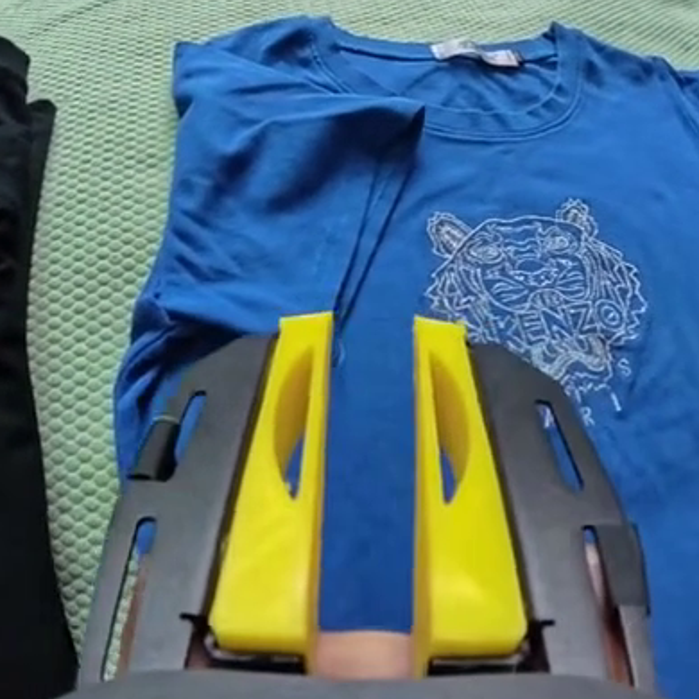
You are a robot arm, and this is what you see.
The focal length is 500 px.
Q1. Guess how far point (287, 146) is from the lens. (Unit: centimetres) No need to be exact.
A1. 25cm.

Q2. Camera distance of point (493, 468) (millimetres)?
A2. 84mm.

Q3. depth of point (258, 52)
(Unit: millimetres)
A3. 272mm.

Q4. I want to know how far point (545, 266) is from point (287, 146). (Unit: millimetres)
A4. 150mm.

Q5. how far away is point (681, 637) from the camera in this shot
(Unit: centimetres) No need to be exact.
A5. 19cm.

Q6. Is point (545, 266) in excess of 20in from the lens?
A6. Nope.

